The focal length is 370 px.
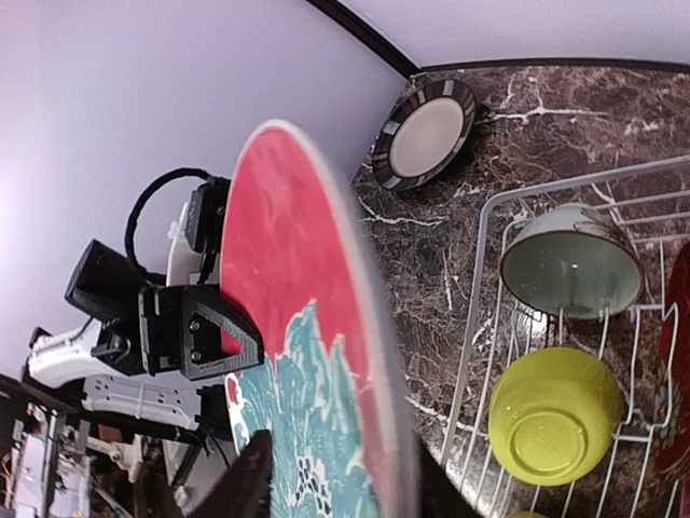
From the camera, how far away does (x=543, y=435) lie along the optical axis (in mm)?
204

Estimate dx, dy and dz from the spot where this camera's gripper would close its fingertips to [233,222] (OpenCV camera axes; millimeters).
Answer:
(-54, -72, 98)

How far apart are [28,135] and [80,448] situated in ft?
2.608

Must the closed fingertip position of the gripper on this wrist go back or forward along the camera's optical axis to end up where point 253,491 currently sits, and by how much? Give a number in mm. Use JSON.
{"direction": "back", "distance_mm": 20}

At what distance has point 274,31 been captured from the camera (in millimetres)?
610

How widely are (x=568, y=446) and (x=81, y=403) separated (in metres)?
0.609

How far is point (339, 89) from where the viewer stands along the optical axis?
0.705 m

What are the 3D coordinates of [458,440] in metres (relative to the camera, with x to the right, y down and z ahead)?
(0.134, 0.196, 0.353)

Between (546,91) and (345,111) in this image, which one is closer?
(546,91)

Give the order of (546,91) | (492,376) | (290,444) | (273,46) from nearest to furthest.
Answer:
1. (290,444)
2. (492,376)
3. (546,91)
4. (273,46)

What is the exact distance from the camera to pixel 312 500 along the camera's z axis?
14.3 cm

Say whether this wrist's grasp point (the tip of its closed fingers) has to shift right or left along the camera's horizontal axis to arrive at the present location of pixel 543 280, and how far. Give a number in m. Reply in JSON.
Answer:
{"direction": "right", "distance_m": 0.173}

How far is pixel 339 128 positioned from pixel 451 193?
330mm

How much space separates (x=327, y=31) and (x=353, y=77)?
11.2cm

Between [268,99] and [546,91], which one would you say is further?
[268,99]

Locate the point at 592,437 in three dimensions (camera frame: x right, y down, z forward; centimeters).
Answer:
(17.0, 11.7, 18.3)

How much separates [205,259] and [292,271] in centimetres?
13.8

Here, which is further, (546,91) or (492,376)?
(546,91)

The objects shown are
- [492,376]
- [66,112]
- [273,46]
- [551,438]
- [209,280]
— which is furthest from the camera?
[273,46]

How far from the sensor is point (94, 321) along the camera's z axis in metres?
0.357

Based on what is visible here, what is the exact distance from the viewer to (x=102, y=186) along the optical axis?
569 mm

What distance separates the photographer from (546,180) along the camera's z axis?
1.256 feet

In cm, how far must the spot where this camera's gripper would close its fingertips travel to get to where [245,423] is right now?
16.0

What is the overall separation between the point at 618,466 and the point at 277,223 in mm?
333

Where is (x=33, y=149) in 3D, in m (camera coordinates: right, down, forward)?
(-0.533, -0.195, 0.484)

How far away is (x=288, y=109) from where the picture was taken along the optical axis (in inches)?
26.61

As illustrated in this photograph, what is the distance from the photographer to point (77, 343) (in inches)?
13.96
